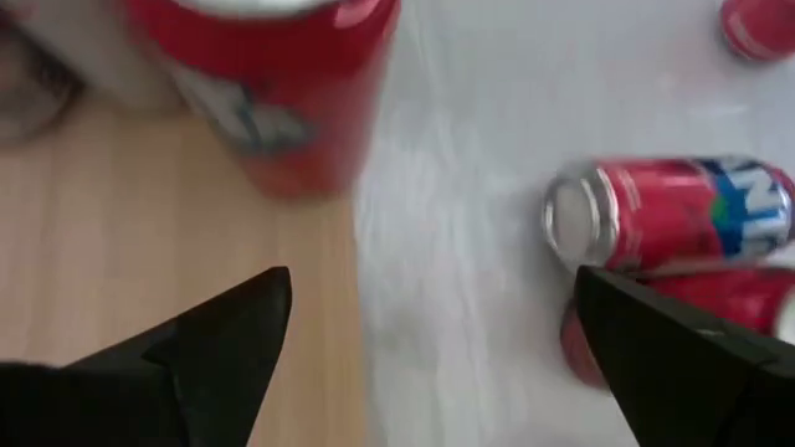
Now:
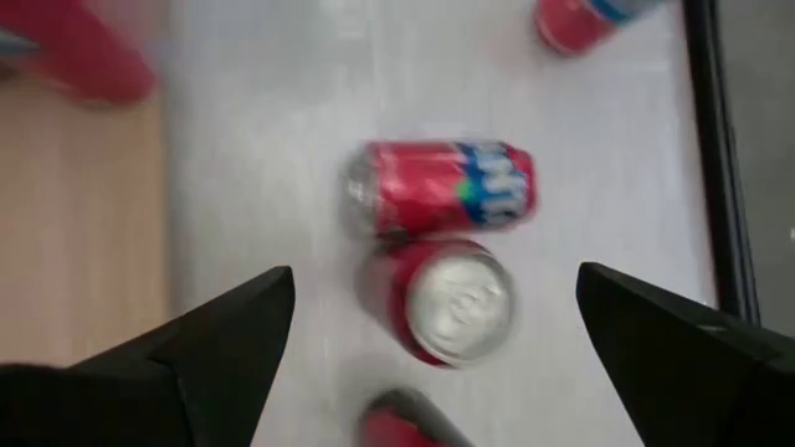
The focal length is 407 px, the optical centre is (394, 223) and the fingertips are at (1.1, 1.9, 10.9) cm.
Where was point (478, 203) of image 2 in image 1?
[736, 228]
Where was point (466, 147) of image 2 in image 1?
[710, 163]
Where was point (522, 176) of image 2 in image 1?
[783, 194]
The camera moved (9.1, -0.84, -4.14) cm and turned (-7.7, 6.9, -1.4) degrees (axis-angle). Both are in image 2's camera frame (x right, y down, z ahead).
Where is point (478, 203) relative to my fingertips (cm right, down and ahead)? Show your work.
Same point in image 1: (736, 228)
Lens distortion: small
Corrected for the turn = (736, 228) rotated by (7.7, -6.9, 1.4) degrees = (662, 182)
Shift in x = 662 - 478 = 184 px
Pixels from centre = 662 - 394 = 268 px
Depth = (focal length * move right - pixels from centre * move ahead) / shift = (407 * 9.1 - 268 * (-4.14)) / 184 = (3703.7 - (-1109.52)) / 184 = 4813.22 / 184 = 26.2 cm
Right of the camera = (x - centre x) * depth / focal length = (478 - 394) * 26.2 / 407 = 5.4 cm
Down from the camera = (y - centre y) * depth / focal length = (203 - 223) * 26.2 / 407 = -1.3 cm
Offset = (right, down, depth) - fingertips = (5.4, -1.3, 26.2) - (1.1, 1.9, 10.9) = (4.3, -3.2, 15.3) cm
Between the fingers? no
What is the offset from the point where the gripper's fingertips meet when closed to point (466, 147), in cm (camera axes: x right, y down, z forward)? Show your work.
Same point in image 1: (710, 163)
Lens distortion: small
Corrected for the turn = (710, 163) rotated by (7.7, -6.9, 1.4) degrees = (647, 120)
Shift in x = 647 - 466 = 181 px
Pixels from centre = 647 - 394 = 253 px
Depth = (focal length * move right - pixels from centre * move ahead) / shift = (407 * 9.1 - 253 * (-4.14)) / 181 = (3703.7 - (-1047.42)) / 181 = 4751.12 / 181 = 26.2 cm
Right of the camera = (x - centre x) * depth / focal length = (466 - 394) * 26.2 / 407 = 4.6 cm
Down from the camera = (y - centre y) * depth / focal length = (147 - 223) * 26.2 / 407 = -4.9 cm
Offset = (right, down, depth) - fingertips = (4.6, -4.9, 26.2) - (1.1, 1.9, 10.9) = (3.5, -6.8, 15.3) cm
Between the fingers? no
